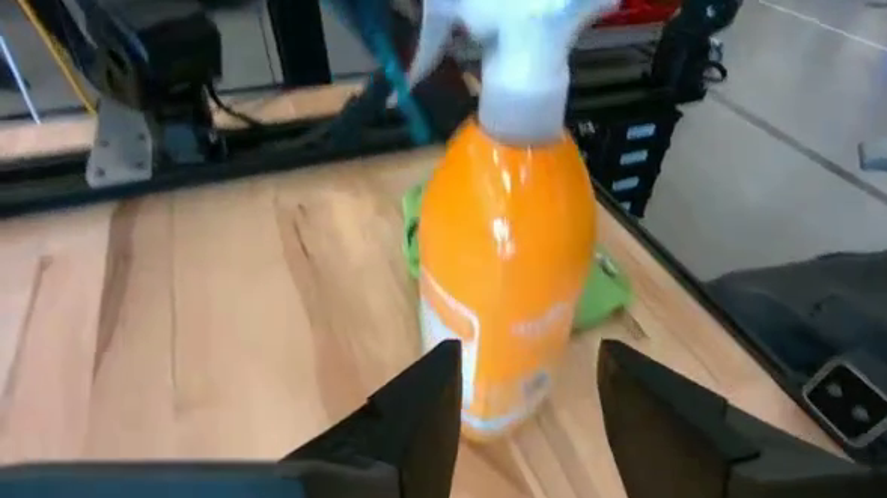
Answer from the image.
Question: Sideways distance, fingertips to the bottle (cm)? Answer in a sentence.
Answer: That's 0.2 cm left.

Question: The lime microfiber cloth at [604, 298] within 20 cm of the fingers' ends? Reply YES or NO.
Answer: NO

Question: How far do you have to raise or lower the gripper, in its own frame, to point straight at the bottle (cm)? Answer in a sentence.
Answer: Move 0.7 cm up.

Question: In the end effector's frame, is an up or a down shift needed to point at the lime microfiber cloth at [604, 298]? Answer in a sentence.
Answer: You'd move down.

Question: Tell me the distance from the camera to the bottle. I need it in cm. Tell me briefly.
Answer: Estimated at 19.6 cm.

